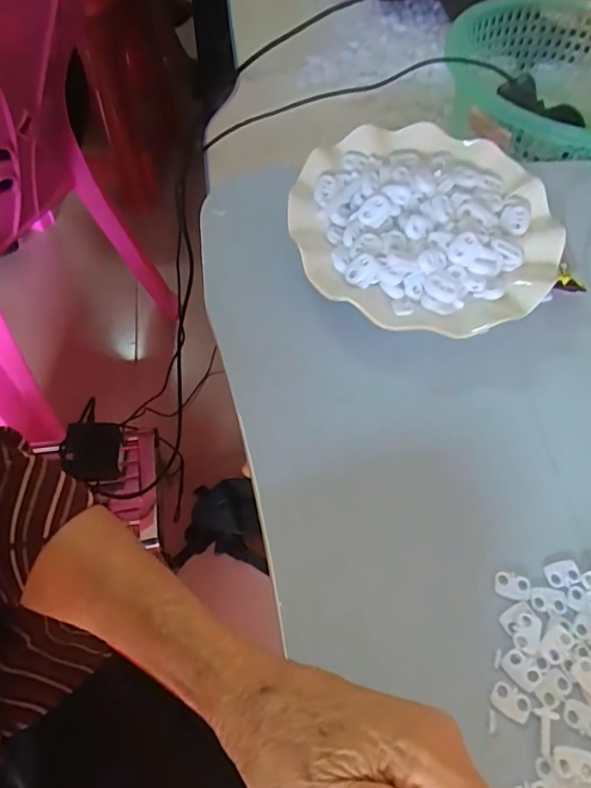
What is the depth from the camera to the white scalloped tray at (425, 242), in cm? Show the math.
Edge pixels: (289, 230), (565, 230)
Physical size across the line of sight ≈ 19.1 cm
Size in the image = 565 - 289 = 276 px
Focal length ≈ 540 px
Depth = focal length * physical size / size in the image = 540 * 19.1 / 276 = 37.4 cm
